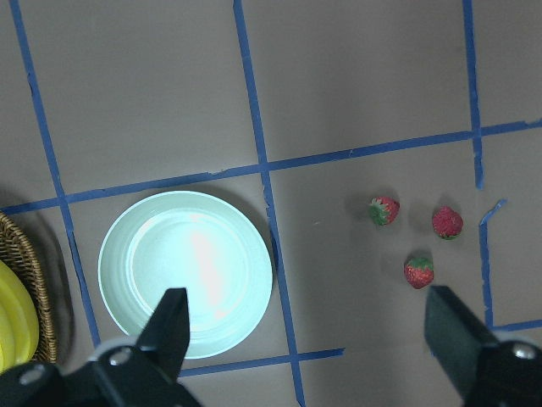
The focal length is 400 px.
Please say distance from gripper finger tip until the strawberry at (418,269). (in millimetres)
318
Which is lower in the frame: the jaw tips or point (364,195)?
The jaw tips
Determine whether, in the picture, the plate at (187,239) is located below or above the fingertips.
Above
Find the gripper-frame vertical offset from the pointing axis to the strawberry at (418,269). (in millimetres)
down 93
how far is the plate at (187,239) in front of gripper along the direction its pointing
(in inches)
11.4
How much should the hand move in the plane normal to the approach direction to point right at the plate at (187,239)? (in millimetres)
left 123, then down 66
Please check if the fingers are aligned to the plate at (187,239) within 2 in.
Nope
